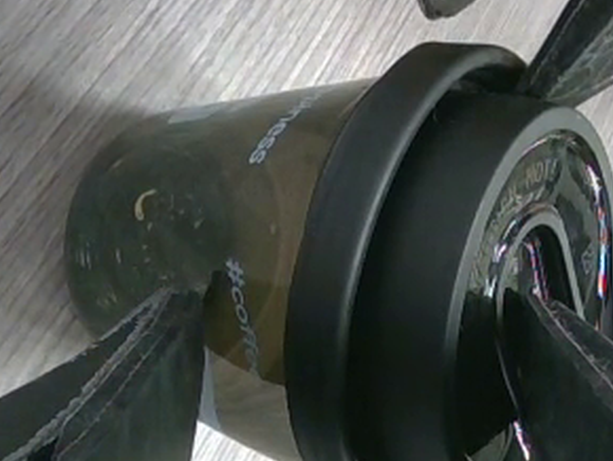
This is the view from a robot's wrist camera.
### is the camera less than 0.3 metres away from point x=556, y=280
yep

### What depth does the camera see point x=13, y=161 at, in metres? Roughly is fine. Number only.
0.18

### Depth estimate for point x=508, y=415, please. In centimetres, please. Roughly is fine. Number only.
14

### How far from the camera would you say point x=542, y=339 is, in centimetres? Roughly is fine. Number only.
12

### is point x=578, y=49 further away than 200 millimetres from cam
nope

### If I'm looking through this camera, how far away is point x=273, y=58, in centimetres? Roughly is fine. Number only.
24

